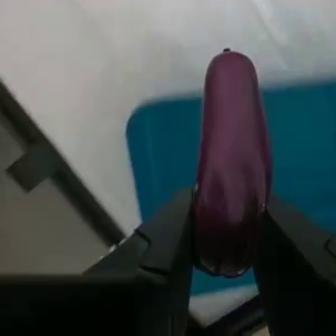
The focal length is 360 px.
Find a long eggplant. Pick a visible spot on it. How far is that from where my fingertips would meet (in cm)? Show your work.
Where the fingertips would meet: pixel (224, 199), depth ~ 10.9 cm
Long eggplant: pixel (227, 163), depth ~ 9.1 cm
Ahead = object depth - fingertip depth = 9.1 - 10.9 = -1.8 cm
Right of the fingertips ~ -0.1 cm
Down from the fingertips ~ -1.2 cm
Distance = sqrt(ahead**2 + right**2 + down**2) = sqrt((-1.8)**2 + (-0.1)**2 + (-1.2)**2) = 2.2 cm
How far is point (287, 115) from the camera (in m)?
0.274
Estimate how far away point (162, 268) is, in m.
0.059
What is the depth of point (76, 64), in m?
0.251
